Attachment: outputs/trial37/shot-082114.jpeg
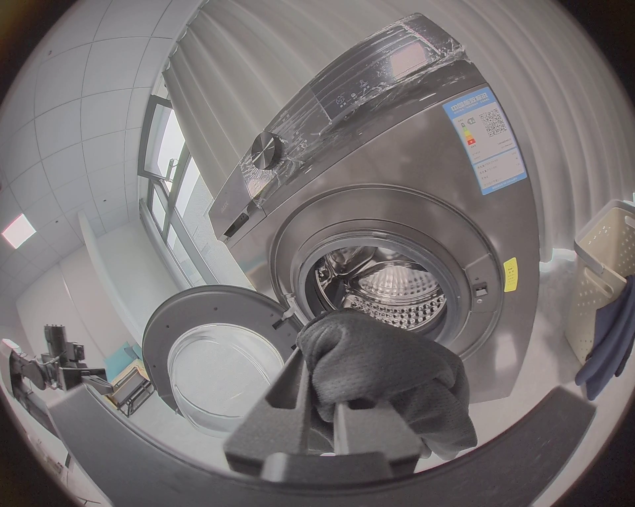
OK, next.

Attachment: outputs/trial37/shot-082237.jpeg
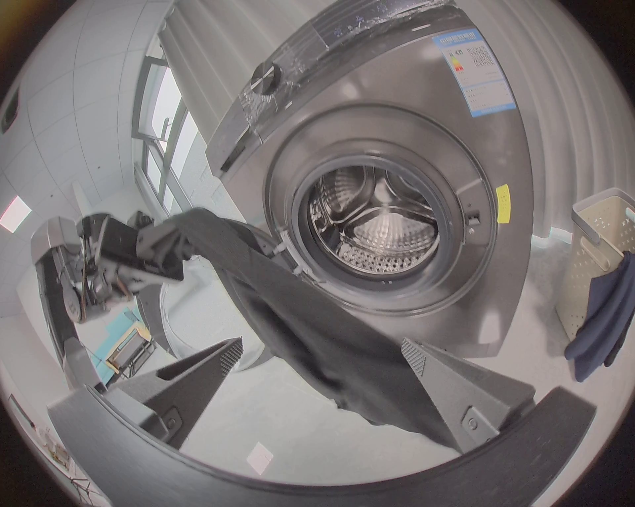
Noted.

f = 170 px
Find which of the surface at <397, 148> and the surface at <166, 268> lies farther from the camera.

It's the surface at <397, 148>.

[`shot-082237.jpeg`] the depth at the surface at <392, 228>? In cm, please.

56.7 centimetres, roughly.

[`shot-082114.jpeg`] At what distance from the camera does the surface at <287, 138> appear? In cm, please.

Estimated at 21.3 centimetres.

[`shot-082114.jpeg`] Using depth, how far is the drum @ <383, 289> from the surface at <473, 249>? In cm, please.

About 44.2 centimetres apart.

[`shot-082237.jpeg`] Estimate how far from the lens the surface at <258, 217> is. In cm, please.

Looks like 41.7 centimetres.

